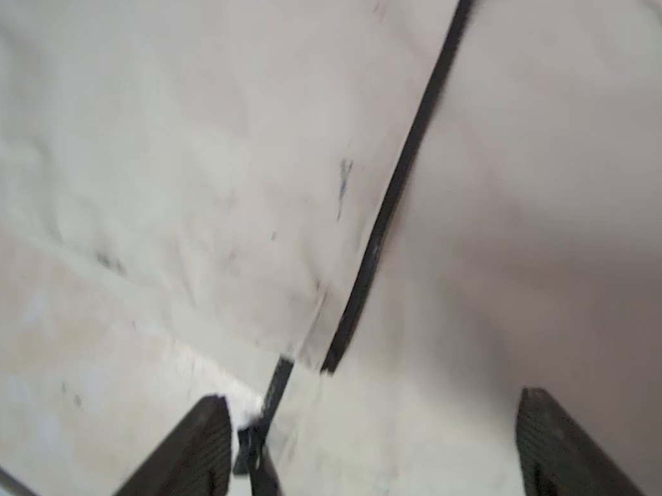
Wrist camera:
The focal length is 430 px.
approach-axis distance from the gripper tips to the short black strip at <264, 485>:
5.2cm
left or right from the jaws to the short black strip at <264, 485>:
left
